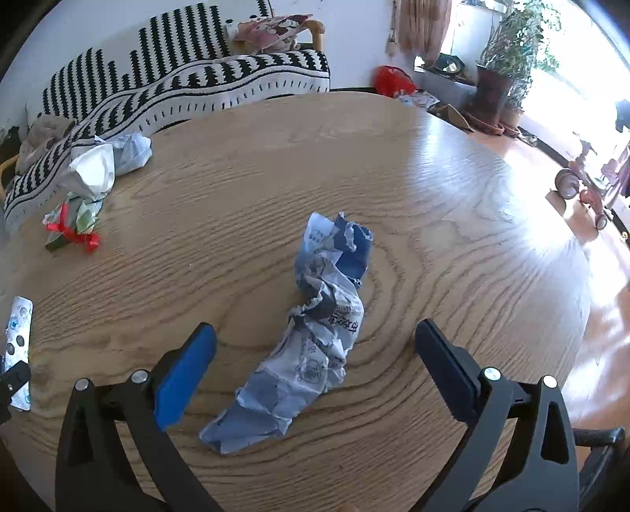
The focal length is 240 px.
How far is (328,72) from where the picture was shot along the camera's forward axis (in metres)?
0.799

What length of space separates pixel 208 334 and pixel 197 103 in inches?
33.70

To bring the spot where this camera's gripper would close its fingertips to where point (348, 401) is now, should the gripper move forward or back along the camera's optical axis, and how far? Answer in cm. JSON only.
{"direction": "back", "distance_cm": 3.8}

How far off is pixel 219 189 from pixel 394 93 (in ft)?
6.887

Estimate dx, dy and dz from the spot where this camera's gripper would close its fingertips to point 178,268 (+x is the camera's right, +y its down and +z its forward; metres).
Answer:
(-0.088, -0.031, 0.006)

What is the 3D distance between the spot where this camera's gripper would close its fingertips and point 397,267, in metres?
0.056

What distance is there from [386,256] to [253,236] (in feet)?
0.274

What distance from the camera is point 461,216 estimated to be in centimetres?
16.3

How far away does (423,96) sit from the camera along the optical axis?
5.536 ft

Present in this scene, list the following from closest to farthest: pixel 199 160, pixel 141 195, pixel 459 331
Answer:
pixel 459 331, pixel 141 195, pixel 199 160

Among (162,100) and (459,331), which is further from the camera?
(162,100)

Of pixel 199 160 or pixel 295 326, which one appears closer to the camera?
pixel 295 326

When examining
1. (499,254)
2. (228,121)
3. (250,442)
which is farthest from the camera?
(228,121)

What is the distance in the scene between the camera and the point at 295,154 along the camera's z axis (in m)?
0.214

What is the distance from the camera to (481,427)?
4.1cm

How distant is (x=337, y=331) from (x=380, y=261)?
0.064 metres

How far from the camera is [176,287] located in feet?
0.415

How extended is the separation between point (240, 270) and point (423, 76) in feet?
8.783

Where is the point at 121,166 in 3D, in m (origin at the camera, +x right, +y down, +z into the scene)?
(-0.225, -0.107, 0.197)

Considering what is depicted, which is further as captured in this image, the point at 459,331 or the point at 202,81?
the point at 202,81

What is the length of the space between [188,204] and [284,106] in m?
0.247

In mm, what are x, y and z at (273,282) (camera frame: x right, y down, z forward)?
(-23, 13, 129)

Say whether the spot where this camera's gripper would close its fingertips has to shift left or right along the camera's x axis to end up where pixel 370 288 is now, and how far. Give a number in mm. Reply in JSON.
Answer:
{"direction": "right", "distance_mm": 28}

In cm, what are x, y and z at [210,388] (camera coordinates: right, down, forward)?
(-4.9, 6.1, 9.3)

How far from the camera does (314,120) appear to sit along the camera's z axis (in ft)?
0.901

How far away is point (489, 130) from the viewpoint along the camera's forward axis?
59.62 inches

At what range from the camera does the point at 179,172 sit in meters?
0.207
